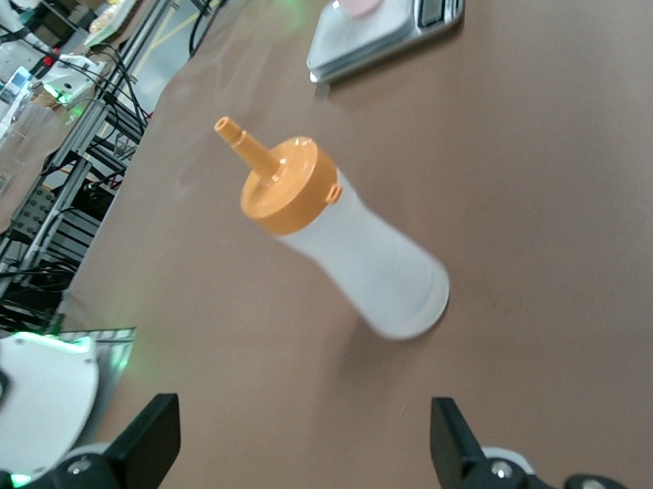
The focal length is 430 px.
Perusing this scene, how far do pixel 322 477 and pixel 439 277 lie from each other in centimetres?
16.5

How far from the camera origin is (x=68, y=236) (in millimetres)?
1429

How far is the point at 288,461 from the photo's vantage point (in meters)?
0.32

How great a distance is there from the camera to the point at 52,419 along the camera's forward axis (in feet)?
1.55

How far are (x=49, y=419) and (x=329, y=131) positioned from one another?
1.482ft

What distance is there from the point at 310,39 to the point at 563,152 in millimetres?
480

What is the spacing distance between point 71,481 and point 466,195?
12.64 inches

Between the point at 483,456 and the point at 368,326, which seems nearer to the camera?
the point at 483,456

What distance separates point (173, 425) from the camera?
144 millimetres

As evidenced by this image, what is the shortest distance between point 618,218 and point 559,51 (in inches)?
7.19

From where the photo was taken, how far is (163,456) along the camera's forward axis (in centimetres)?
13.5

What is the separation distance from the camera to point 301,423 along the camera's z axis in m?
0.33

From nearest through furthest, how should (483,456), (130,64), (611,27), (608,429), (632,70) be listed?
(483,456) < (608,429) < (632,70) < (611,27) < (130,64)

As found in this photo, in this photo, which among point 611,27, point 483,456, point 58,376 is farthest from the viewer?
point 58,376

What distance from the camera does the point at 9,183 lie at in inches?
60.19

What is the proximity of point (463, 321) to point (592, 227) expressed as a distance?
0.11 metres

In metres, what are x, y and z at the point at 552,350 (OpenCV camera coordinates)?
(0.138, 0.064, 0.255)

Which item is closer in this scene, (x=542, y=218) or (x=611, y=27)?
(x=542, y=218)

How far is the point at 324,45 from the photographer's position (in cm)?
55.0

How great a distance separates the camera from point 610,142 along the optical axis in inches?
11.83

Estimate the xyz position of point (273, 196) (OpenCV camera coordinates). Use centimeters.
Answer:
(-2.6, -2.4, 21.3)

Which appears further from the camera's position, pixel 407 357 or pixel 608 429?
pixel 407 357

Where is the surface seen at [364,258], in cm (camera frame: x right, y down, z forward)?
(2.2, 0.8, 24.4)
